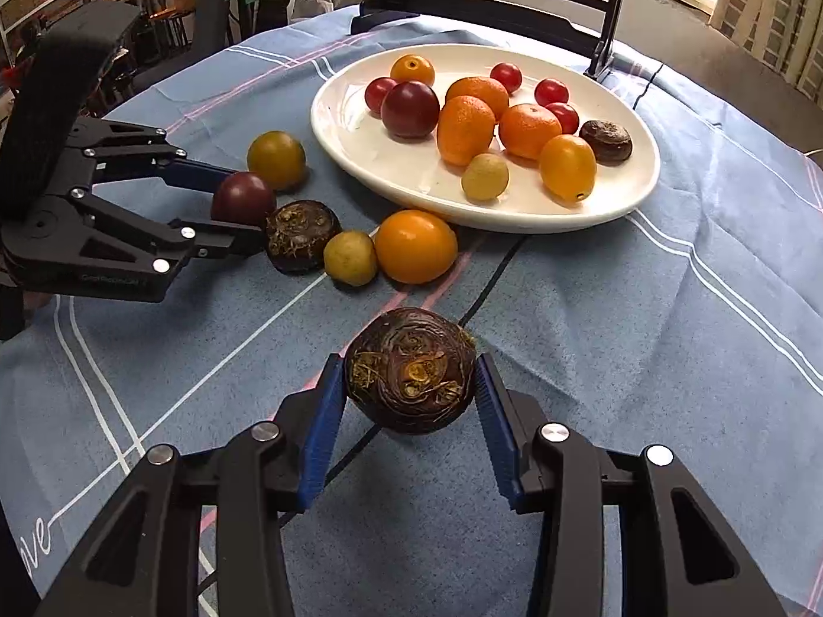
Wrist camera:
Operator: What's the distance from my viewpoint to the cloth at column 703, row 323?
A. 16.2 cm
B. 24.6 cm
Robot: A
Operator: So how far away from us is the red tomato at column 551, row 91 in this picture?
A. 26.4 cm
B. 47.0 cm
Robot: A
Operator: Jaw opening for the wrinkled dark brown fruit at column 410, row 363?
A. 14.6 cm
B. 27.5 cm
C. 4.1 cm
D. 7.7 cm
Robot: C
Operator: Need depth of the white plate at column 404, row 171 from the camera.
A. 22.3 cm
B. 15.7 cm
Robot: A
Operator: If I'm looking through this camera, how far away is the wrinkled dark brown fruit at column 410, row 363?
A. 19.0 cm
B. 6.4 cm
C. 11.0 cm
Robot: C
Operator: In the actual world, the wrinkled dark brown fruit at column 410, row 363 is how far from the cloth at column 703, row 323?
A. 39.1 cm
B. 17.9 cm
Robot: B
